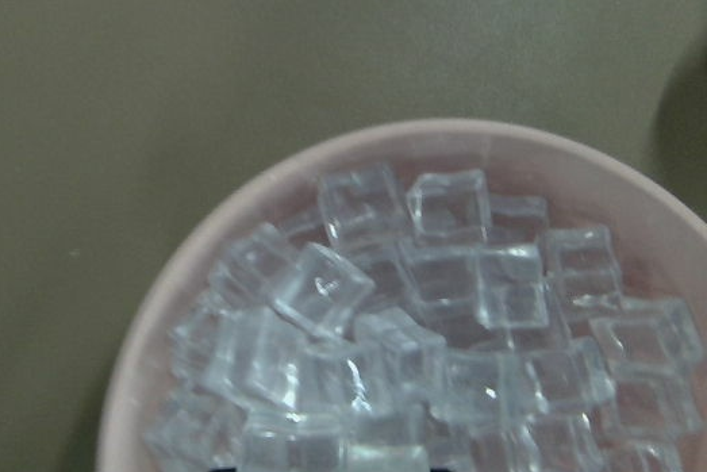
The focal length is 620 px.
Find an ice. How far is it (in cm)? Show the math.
Position in the image: (318, 296)
Edge pixels: (298, 324), (344, 258)
Apparent span = √((344 − 298)² + (324 − 258)²) = 80 px
Real span ≈ 2.6 cm
Distance from the camera = focal length × real span ÷ apparent span = 620 × 2.6 ÷ 80 = 20.1 cm
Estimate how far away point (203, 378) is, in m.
0.191
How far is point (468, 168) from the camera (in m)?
0.207
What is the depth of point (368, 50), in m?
0.285
